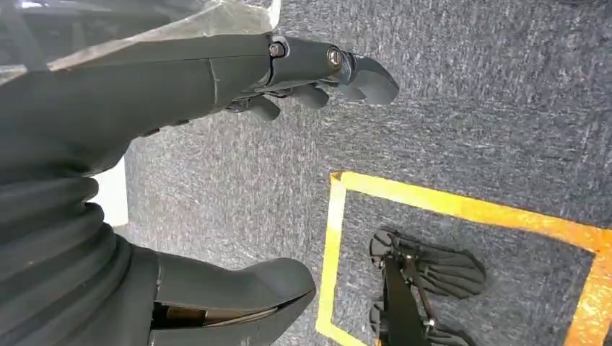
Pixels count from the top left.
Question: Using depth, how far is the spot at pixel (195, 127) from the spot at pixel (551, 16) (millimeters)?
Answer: Best guess: 973 millimeters.

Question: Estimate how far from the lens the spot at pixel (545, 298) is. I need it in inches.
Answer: The spot at pixel (545, 298) sits about 19.8 inches away.

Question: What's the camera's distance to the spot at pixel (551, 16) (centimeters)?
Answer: The spot at pixel (551, 16) sits about 44.1 centimeters away.

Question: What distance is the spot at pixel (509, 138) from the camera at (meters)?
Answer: That's 0.497 meters.

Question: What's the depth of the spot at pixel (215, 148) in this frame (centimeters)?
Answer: Approximately 101.3 centimeters.

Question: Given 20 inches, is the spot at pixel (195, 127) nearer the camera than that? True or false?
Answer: False.

